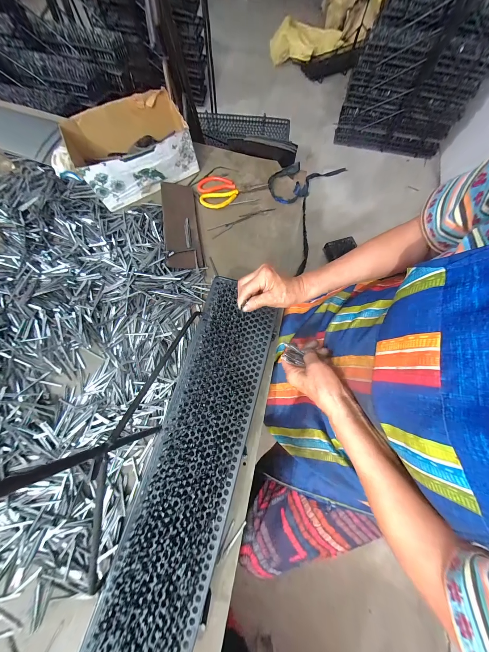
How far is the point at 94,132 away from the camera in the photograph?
1.897 ft

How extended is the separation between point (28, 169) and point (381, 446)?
3.354 feet

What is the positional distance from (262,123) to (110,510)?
3.917 feet

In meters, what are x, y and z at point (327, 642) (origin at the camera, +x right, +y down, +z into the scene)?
(0.315, 1.202, 0.824)

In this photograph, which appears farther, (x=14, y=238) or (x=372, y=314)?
(x=14, y=238)

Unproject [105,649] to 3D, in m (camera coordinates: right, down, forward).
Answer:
(-0.180, 0.419, 0.281)

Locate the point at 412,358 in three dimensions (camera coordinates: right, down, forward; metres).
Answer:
(0.171, 0.033, 0.222)

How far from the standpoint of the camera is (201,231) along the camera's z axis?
0.563m

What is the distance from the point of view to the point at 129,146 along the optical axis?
643 millimetres

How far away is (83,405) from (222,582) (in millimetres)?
397

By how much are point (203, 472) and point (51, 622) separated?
33.8 cm

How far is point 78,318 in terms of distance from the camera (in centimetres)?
48.8

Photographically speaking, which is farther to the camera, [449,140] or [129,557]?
[449,140]

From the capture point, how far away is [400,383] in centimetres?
23.4

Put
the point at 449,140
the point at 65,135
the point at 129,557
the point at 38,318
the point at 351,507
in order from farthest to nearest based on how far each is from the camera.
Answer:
the point at 449,140 → the point at 65,135 → the point at 38,318 → the point at 351,507 → the point at 129,557

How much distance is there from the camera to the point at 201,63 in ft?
4.751

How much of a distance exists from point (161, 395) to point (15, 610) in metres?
0.386

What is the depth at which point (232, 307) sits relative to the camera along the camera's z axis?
0.429 metres

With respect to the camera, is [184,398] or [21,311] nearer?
[184,398]

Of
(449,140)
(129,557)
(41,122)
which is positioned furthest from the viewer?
(449,140)

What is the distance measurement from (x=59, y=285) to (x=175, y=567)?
23.20 inches

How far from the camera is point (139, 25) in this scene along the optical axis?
4.913ft

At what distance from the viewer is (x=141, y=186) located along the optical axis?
576 mm
